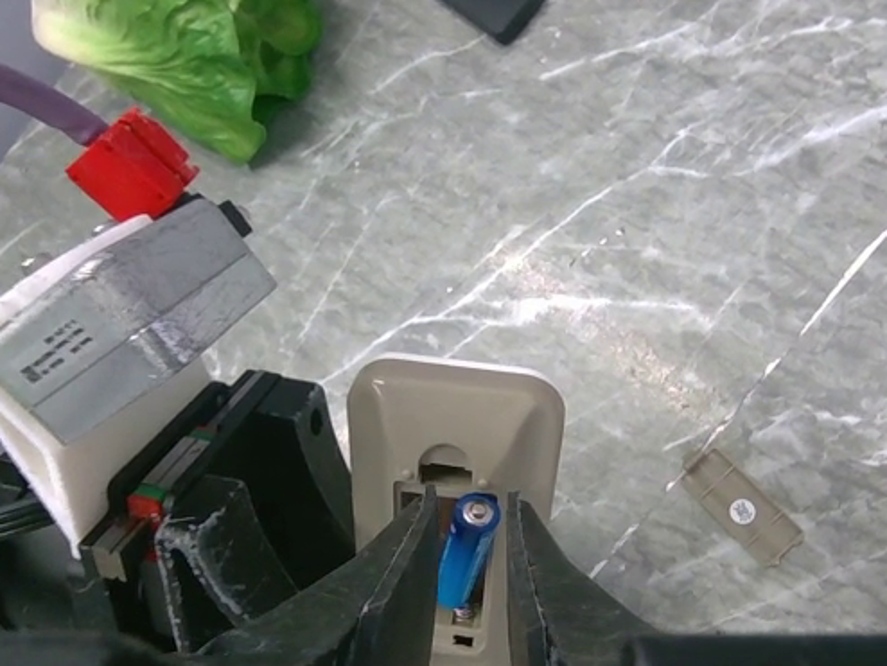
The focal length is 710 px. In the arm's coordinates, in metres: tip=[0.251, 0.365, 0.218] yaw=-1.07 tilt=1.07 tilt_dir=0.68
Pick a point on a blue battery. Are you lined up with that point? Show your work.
Blue battery: pixel (467, 544)
Spot straight below the gripper: (485, 516)
Gap right in the picture ≈ -0.006 m
Gap up in the picture ≈ -0.006 m
Picture right, in the arm's axes = (cos(yaw), sin(yaw)) = (cos(-1.07), sin(-1.07)) = (0.480, -0.877)
Picture up, in the arm's axes = (-sin(yaw), cos(yaw)) = (0.877, 0.480)
Move = gap right × picture right + gap up × picture up = -0.006 × (0.480, -0.877) + (-0.006) × (0.877, 0.480) = (-0.008, 0.002) m
Goal = tip + move = (0.251, 0.365) + (-0.008, 0.002) = (0.243, 0.367) m
Length of the move = √((-0.008)² + 0.002²) = 0.008 m
Lined up (within 0.02 m)? 0.008 < 0.02, so yes
